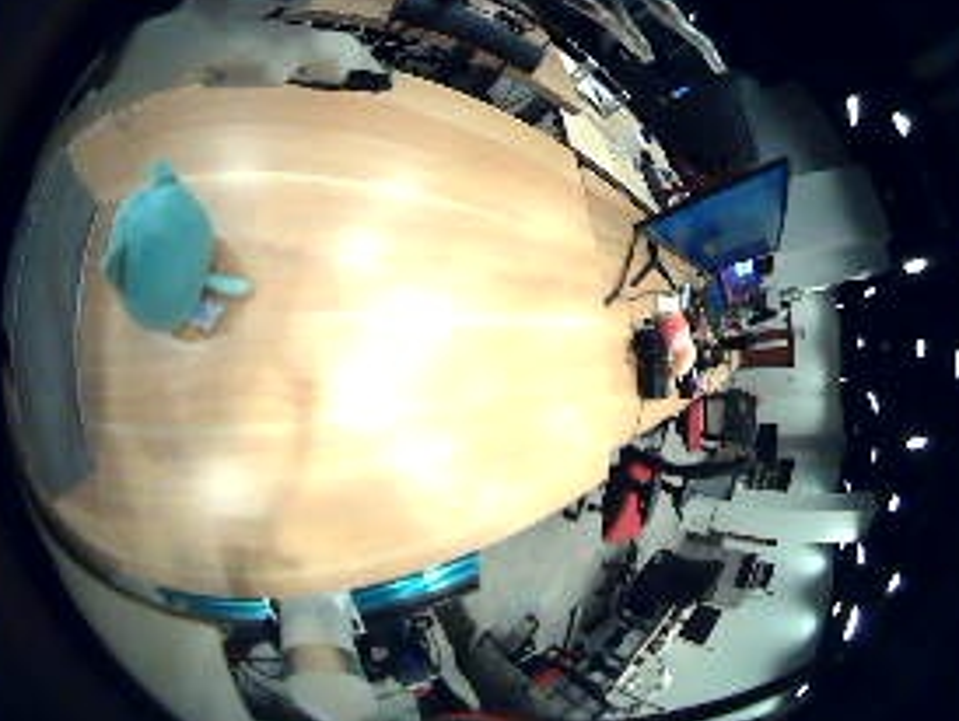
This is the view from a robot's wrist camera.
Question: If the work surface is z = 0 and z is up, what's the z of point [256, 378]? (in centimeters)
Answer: 0.0 cm

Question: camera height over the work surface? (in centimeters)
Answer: 28.9 cm

